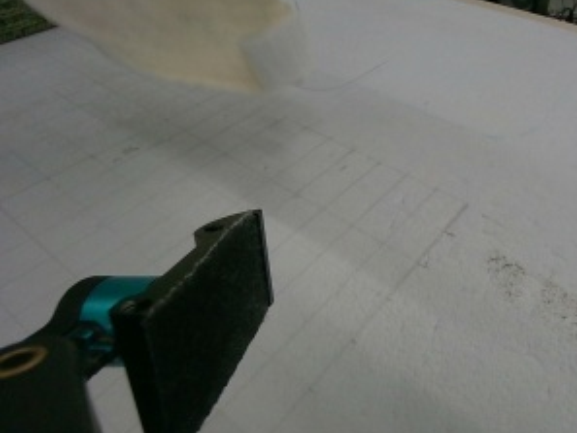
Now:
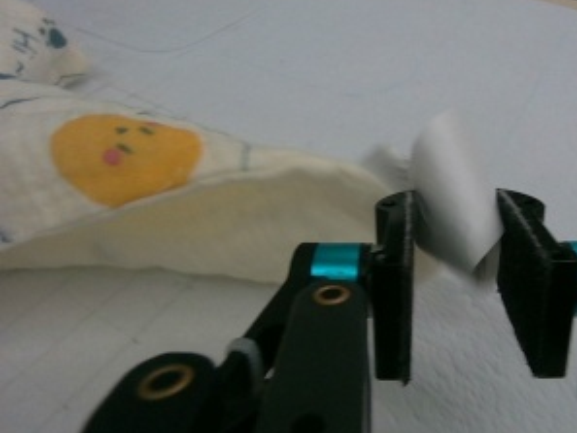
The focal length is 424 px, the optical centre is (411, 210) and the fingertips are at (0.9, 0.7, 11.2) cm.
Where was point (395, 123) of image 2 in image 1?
[540, 165]
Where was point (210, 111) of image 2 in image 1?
[374, 145]
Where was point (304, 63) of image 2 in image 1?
[445, 105]
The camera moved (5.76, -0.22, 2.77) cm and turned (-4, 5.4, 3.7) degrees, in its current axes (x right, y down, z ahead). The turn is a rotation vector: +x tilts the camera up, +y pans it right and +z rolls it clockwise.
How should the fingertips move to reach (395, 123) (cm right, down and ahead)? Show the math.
Same point in image 1: (540, 165)
Lens distortion: small
Without the rotation = (540, 165) rotated by (4, -5.4, -3.7) degrees = (495, 129)
Disparity in x = 495 - 395 = 100 px
Pixels from centre = 495 - 411 = 84 px
Depth = (focal length × move right - pixels from centre × move ahead) / disparity = (424 × 5.76 - 84 × 2.77) / 100 = (2442.24 - 232.68) / 100 = 2209.56 / 100 = 22.1 cm
Right of the camera = (x - centre x) × depth / focal length = (395 - 411) × 22.1 / 424 = -0.8 cm
Down from the camera = (y - centre y) × depth / focal length = (123 - 210) × 22.1 / 424 = -4.5 cm
From the fingertips = (right, down, depth) - fingertips = (-0.8, -4.5, 22.1) - (0.9, 0.7, 11.2) = (-1.7, -5.2, 10.9) cm
Is that point where the fingertips would close? no
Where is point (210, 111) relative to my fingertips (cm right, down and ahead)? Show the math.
Same point in image 1: (374, 145)
Lens distortion: small
Without the rotation = (374, 145) rotated by (4, -5.4, -3.7) degrees = (327, 117)
Disparity in x = 327 - 210 = 117 px
Pixels from centre = 327 - 411 = -84 px
Depth = (focal length × move right - pixels from centre × move ahead) / disparity = (424 × 5.76 - (-84) × 2.77) / 117 = (2442.24 - (-232.68)) / 117 = 2674.92 / 117 = 22.9 cm
Right of the camera = (x - centre x) × depth / focal length = (210 - 411) × 22.9 / 424 = -10.9 cm
Down from the camera = (y - centre y) × depth / focal length = (111 - 210) × 22.9 / 424 = -5.3 cm
From the fingertips = (right, down, depth) - fingertips = (-10.9, -5.3, 22.9) - (0.9, 0.7, 11.2) = (-11.8, -6.0, 11.7) cm
Is that point where the fingertips would close? no
